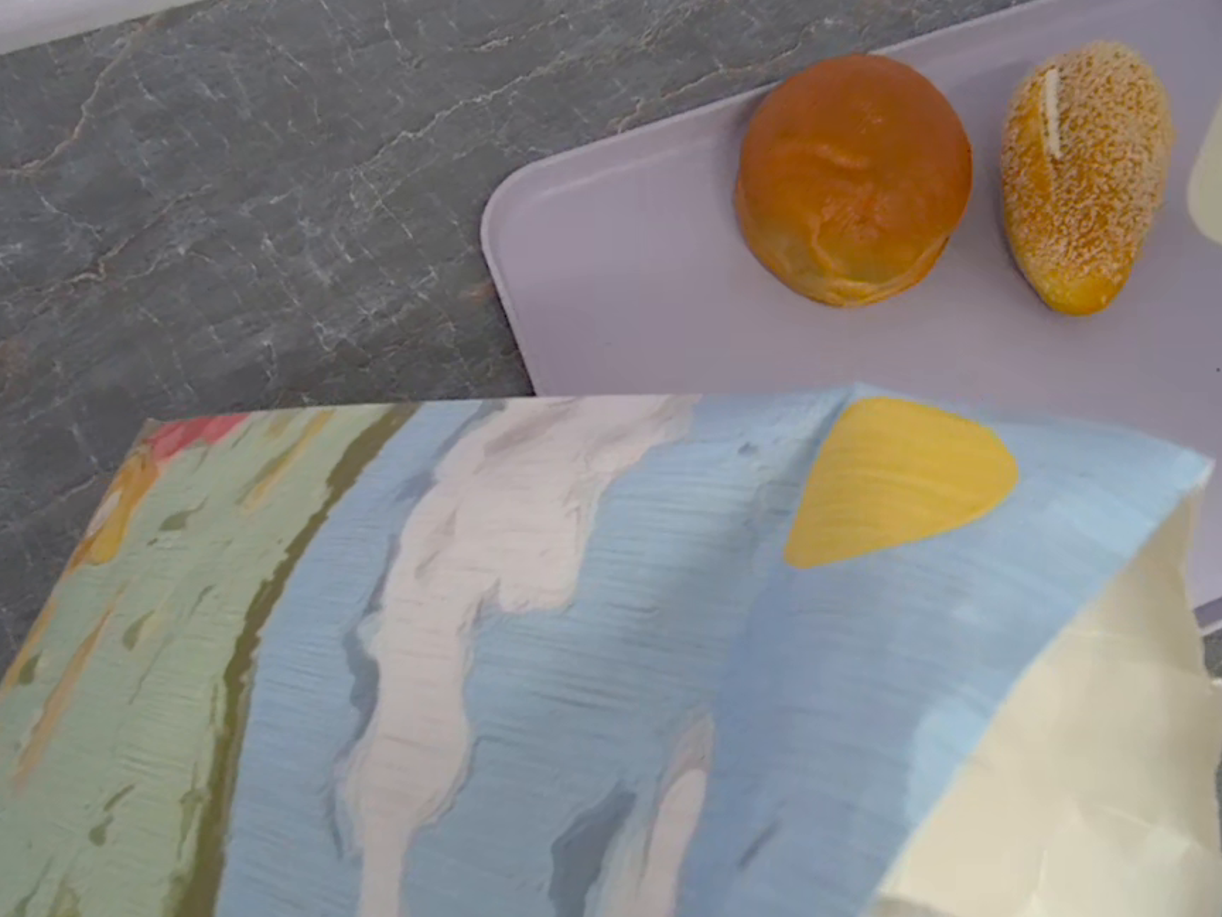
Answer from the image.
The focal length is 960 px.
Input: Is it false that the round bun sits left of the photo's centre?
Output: yes
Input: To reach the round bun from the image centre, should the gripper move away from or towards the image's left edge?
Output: away from
